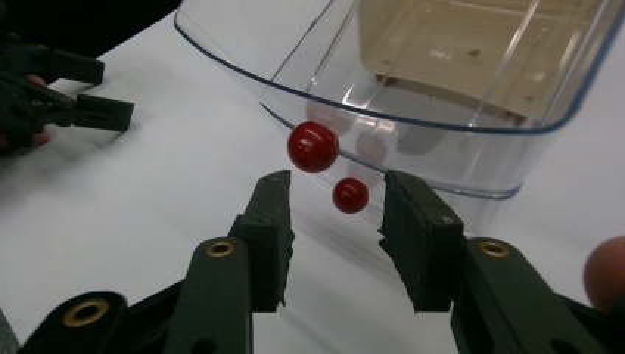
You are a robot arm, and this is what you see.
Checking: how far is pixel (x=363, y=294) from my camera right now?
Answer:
0.155 metres.
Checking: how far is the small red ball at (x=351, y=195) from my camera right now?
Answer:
0.150 metres.
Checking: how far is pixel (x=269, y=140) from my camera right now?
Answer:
0.231 metres.
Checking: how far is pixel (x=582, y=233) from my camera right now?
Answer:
0.154 metres.
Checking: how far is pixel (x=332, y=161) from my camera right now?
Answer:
0.108 metres.
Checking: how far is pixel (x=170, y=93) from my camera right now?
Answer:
0.291 metres.
